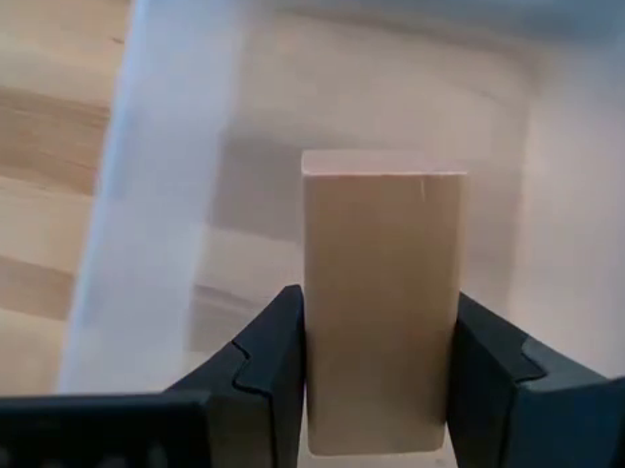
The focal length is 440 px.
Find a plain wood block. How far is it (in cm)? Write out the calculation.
Location: (384, 203)
Opposite edges: (305, 303), (455, 303)
Span in pixels = 455 − 305 = 150 px
Physical span ≈ 2.9 cm
Distance = focal length × physical span ÷ span in pixels = 440 × 2.9 ÷ 150 = 8.5 cm
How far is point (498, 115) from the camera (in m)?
0.16
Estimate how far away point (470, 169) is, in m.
0.16
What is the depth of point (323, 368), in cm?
8.6
